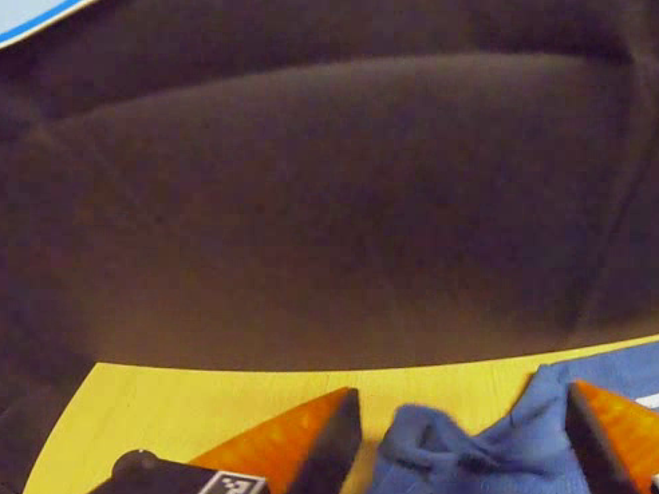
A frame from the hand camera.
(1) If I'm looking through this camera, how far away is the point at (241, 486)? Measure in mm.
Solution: 76
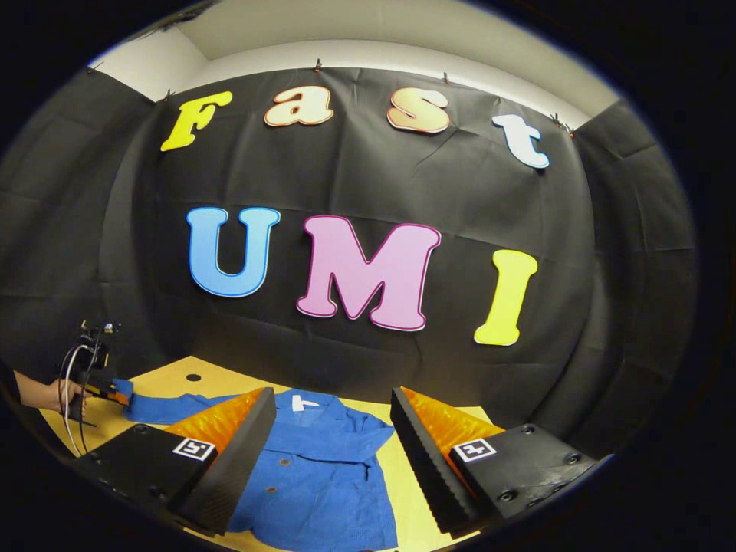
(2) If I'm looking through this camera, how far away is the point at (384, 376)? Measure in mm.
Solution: 666
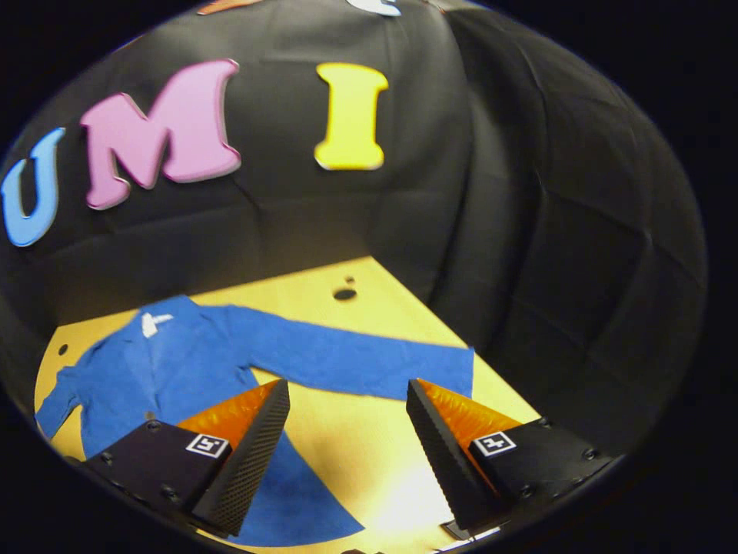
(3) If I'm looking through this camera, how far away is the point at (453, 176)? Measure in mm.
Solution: 631
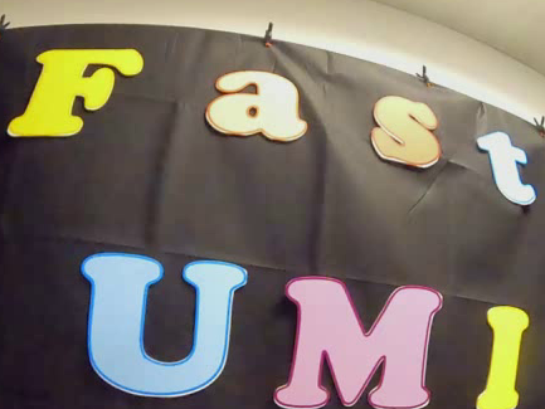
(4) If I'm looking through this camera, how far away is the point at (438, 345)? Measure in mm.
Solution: 758
